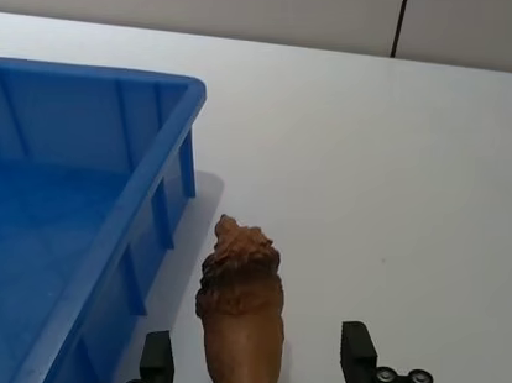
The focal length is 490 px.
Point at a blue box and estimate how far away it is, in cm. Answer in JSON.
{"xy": [35, 184], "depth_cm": 31.2}
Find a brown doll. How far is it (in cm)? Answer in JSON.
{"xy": [240, 293], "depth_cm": 17.6}
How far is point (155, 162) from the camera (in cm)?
22.1
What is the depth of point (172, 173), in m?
0.258
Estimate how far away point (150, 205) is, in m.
0.229
